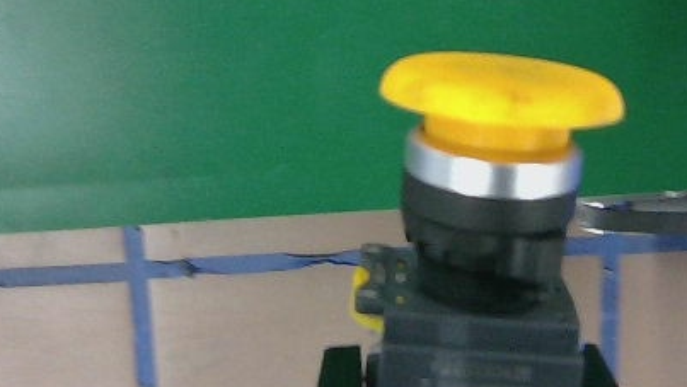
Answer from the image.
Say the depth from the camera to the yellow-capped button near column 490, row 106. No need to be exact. ~13cm.
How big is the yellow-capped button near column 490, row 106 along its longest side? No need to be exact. ~4cm.
